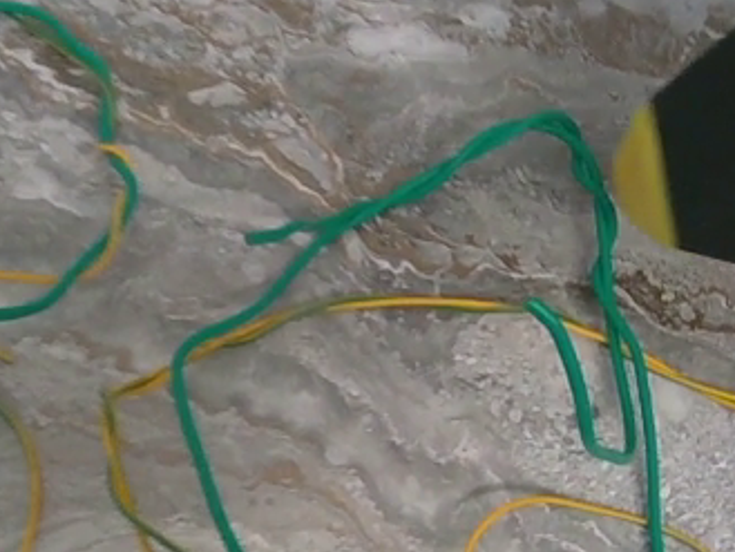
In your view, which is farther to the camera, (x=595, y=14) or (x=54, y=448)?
(x=595, y=14)

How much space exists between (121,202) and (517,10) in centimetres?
14.6

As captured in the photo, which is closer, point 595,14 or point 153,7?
point 153,7

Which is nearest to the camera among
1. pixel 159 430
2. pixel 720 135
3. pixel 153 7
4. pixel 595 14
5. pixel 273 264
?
pixel 720 135

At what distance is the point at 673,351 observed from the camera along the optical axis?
25.7 cm

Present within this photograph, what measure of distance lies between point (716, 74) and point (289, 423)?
0.423ft

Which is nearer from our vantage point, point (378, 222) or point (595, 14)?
point (378, 222)

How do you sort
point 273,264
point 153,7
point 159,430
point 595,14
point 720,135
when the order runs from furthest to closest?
point 595,14, point 153,7, point 273,264, point 159,430, point 720,135

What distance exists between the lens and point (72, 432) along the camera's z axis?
214mm

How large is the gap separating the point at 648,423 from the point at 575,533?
39mm

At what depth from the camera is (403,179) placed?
0.263 m

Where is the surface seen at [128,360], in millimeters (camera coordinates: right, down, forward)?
(-62, 22, 224)

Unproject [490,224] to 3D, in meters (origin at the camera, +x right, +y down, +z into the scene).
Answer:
(0.036, -0.015, 0.263)

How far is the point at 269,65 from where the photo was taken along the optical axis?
0.887 feet

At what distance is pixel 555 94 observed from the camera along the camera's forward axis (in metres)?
0.287

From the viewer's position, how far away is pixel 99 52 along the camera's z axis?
261 mm

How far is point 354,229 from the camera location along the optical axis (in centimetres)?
25.3

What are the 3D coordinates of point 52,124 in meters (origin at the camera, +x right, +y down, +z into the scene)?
(-0.090, -0.043, 0.248)

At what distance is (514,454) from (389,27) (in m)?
0.140

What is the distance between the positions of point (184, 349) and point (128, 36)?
0.331 ft

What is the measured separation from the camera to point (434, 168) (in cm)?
26.3

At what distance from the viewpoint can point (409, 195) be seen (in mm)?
260
